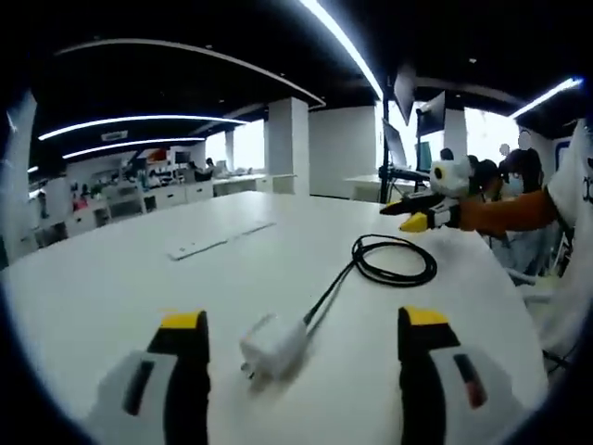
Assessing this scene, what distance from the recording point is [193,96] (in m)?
3.140

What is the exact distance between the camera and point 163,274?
0.261m

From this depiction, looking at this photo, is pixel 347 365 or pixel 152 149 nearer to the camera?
pixel 347 365

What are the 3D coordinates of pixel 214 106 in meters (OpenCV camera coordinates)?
(-2.160, -2.890, 3.946)

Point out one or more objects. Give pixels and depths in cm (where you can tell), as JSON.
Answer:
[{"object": "white desk", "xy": [111, 297]}, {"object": "white charger adapter", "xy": [274, 343], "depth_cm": 12.0}, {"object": "loose coil", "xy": [393, 261], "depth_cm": 30.8}, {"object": "flat white strip", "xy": [219, 237], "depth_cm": 43.0}, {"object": "black Type-C cable", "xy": [326, 291]}]

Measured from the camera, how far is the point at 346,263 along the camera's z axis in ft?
1.028

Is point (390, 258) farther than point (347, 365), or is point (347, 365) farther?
point (390, 258)

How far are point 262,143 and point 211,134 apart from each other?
7.108 feet

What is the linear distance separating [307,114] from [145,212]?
439.4 centimetres

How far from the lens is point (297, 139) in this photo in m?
4.379

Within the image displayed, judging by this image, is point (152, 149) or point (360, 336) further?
point (152, 149)

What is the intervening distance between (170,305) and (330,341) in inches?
7.92

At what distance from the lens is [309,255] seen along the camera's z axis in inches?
13.66

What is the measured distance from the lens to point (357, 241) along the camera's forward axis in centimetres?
35.8

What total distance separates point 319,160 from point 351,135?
1184 mm

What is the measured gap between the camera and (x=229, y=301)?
218mm

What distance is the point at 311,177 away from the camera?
220.41 inches

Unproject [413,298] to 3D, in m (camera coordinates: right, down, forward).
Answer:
(0.146, 0.099, 0.208)
